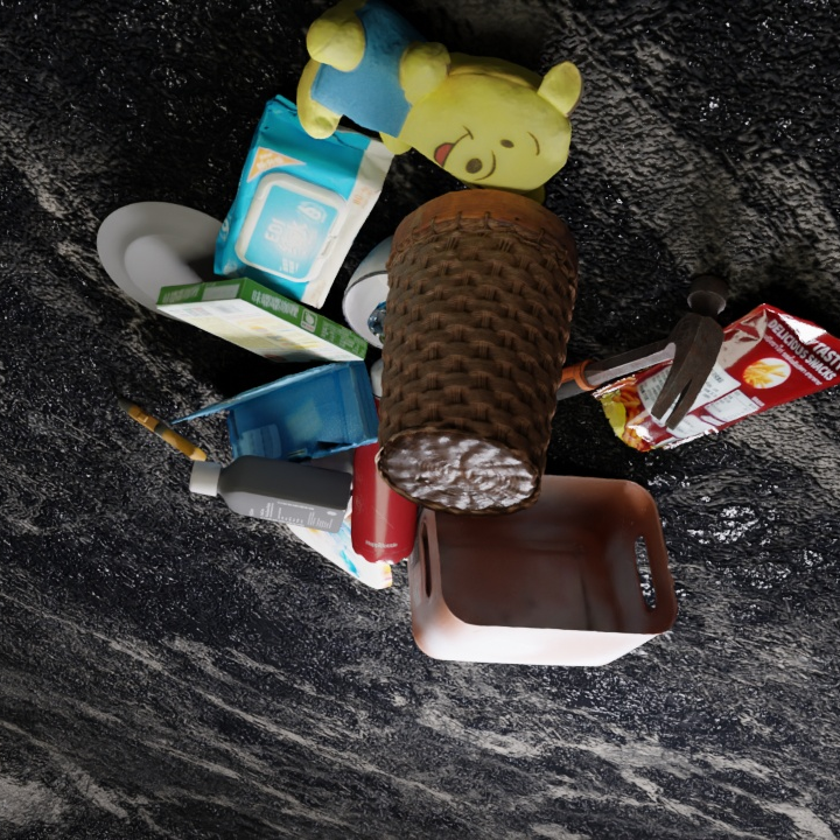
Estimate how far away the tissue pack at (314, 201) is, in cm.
93.1
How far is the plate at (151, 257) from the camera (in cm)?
108.4
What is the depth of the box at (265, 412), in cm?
115.4
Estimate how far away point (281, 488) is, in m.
1.163
